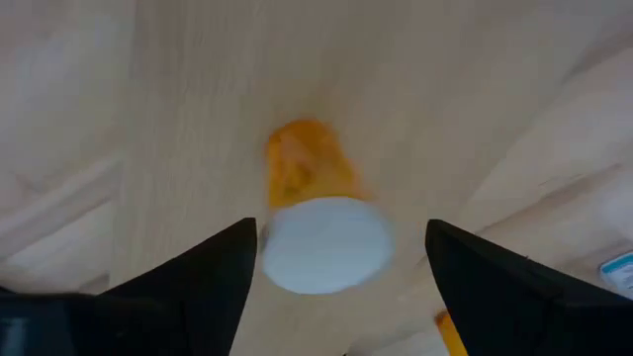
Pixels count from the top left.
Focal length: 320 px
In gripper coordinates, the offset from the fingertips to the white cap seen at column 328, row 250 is 7 millimetres to the left, 3 millimetres down and 4 millimetres back.
